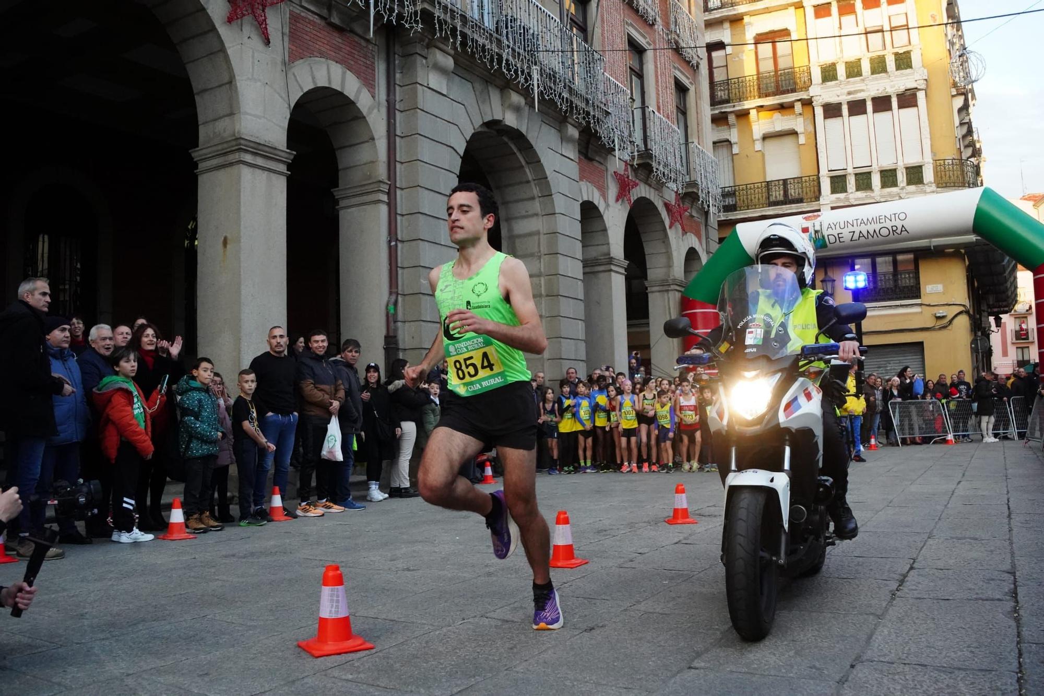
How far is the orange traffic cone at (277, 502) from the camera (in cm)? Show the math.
Endpoints: (273, 486), (291, 520)
Physical span ≈ 38.0 cm
Span in pixels = √((291 − 273)² + (520 − 486)²) = 38 px
Focal length ≈ 850 px
Distance from the camera = focal length × physical span / span in pixels = 850 × 38.0 / 38 = 850.0 cm
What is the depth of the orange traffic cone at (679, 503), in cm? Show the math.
Endpoints: (680, 483), (680, 524)
Physical span ≈ 35.8 cm
Span in pixels = 524 − 483 = 41 px
Distance from the camera = focal length × physical span / span in pixels = 850 × 35.8 / 41 = 742.2 cm
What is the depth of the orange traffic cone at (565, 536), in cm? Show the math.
Endpoints: (557, 511), (581, 566)
Physical span ≈ 37.6 cm
Span in pixels = √((581 − 557)² + (566 − 511)²) = 60 px
Distance from the camera = focal length × physical span / span in pixels = 850 × 37.6 / 60 = 532.7 cm
